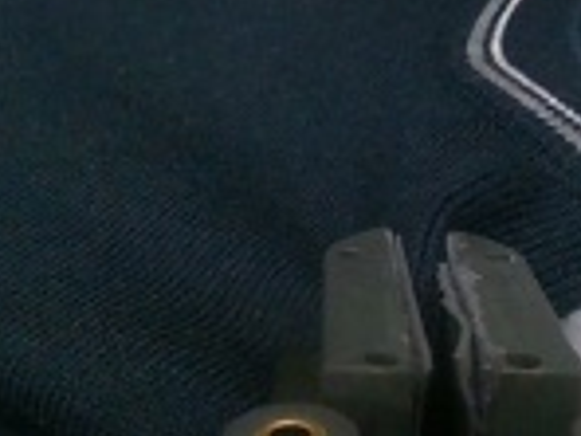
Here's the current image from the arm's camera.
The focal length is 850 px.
Query: Let me know whether pixel (1, 88) is farther from the camera than 0.08 m. Answer yes or no.
Result: Yes
Query: Pixel (390, 53) — depth in m? Round it.
Result: 0.19 m
Query: is pixel (155, 237) nearer to camera compared to pixel (300, 45)
Answer yes or no.
Result: Yes
Query: Let me know whether pixel (508, 170) is farther from the camera than 0.3 m. Answer yes or no.
Result: No
